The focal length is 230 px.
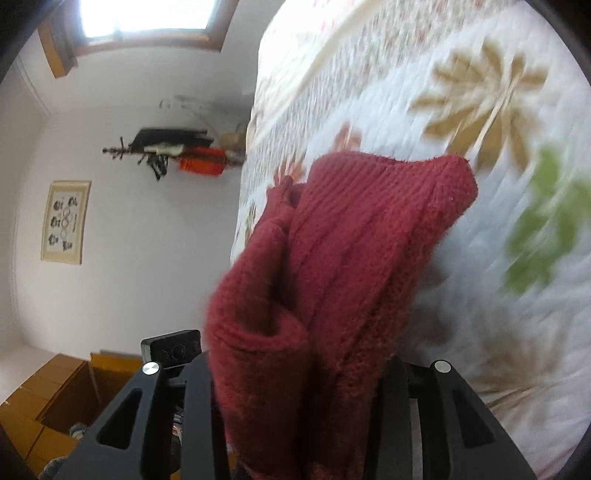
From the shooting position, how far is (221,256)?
7.471 feet

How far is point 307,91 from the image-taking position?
436mm

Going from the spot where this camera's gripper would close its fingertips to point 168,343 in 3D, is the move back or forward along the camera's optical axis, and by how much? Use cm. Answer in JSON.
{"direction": "forward", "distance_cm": 13.0}

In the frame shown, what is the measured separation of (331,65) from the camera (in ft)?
1.114

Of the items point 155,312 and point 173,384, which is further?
point 155,312

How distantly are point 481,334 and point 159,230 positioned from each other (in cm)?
238.5

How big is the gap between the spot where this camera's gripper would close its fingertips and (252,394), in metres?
0.070

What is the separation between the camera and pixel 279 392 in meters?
0.064

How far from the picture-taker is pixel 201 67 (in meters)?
1.546

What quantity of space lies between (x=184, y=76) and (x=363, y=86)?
2432mm

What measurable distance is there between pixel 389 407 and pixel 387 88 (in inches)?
12.42

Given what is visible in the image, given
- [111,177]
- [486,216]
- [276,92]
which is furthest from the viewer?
[111,177]

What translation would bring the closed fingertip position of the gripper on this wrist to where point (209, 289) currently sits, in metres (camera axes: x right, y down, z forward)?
(-0.874, 0.336, 2.077)

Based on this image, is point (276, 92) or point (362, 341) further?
point (276, 92)

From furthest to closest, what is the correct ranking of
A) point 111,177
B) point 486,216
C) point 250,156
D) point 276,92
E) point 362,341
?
point 111,177
point 250,156
point 276,92
point 486,216
point 362,341

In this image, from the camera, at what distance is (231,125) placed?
2.339 metres

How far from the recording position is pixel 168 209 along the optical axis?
2012 mm

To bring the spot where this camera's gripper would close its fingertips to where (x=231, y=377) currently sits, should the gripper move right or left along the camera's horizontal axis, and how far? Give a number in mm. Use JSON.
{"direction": "left", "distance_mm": 21}

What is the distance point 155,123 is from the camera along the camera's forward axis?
1.861 metres

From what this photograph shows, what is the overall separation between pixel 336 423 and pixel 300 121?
530 millimetres

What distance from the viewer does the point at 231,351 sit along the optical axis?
0.061 meters

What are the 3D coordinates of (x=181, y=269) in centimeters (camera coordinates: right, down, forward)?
(-113.3, 16.5, 208.2)

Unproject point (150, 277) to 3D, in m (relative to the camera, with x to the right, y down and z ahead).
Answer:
(-1.420, 0.240, 1.930)

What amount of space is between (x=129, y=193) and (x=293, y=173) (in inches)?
85.31

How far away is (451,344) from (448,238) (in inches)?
3.22

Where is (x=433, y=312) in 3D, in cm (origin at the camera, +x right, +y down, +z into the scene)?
(10.9, 4.7, 15.2)
